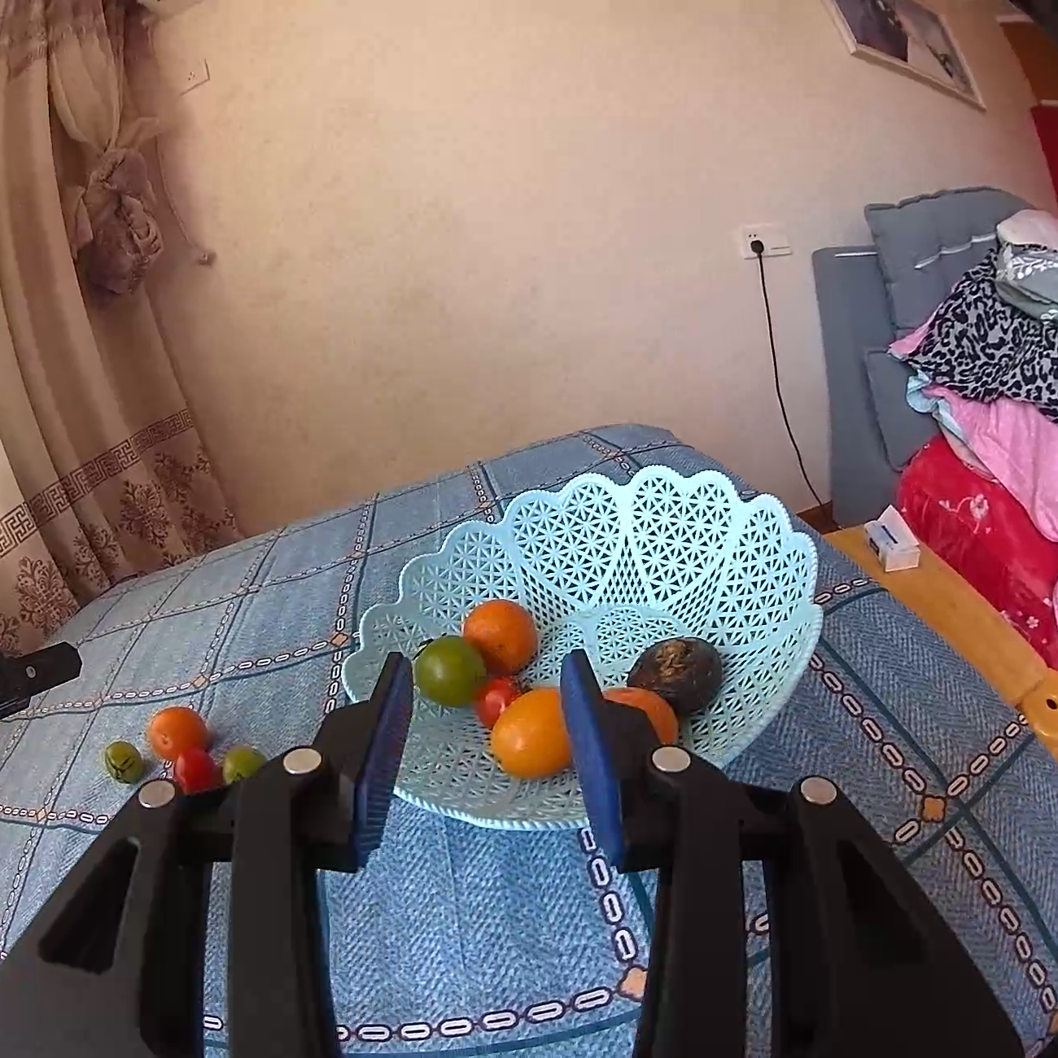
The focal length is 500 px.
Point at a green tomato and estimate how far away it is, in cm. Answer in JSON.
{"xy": [449, 670], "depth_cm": 23.1}
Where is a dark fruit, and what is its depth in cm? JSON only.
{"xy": [675, 674], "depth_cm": 19.0}
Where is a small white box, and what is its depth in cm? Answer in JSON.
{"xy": [893, 544], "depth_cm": 78.6}
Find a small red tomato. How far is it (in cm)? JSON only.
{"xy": [494, 698], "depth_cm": 22.4}
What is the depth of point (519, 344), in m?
1.133
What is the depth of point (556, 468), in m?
0.490
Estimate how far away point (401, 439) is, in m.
1.206
